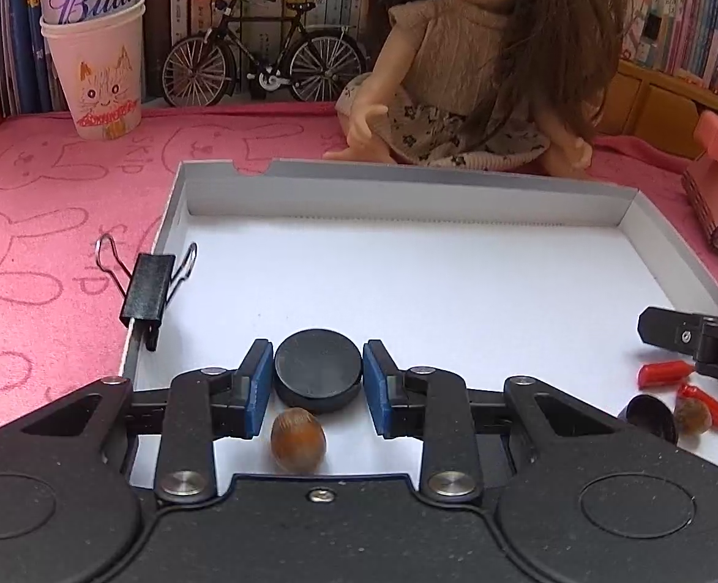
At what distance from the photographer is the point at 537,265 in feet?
0.827

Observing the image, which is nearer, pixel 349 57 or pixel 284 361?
pixel 284 361

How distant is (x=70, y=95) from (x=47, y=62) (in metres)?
0.070

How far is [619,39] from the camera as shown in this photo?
24.9cm

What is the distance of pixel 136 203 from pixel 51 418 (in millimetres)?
196

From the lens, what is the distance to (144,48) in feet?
1.026

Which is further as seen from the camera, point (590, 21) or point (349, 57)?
point (349, 57)

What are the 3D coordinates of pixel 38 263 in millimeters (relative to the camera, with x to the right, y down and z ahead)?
(-165, -10, 194)

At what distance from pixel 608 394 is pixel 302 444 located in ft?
0.488

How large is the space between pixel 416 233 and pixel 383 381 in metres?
0.151

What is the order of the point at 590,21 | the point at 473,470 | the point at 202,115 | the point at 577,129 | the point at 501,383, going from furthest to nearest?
1. the point at 202,115
2. the point at 577,129
3. the point at 590,21
4. the point at 501,383
5. the point at 473,470

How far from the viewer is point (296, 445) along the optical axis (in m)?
0.141

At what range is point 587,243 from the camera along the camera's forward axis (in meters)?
0.275

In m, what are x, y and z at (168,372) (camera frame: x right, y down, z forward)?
(-0.072, 0.032, 0.163)

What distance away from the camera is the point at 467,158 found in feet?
0.998

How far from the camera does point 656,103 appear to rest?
38.9cm

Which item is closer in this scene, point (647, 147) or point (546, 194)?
point (546, 194)

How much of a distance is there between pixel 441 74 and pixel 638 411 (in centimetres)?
24.4

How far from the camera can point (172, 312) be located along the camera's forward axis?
18.6cm

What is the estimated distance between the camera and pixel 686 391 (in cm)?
18.6

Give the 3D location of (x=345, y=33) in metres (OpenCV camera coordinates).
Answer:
(-0.008, -0.212, 0.335)

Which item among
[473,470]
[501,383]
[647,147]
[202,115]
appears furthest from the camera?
[647,147]

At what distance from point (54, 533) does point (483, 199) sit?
25.8cm
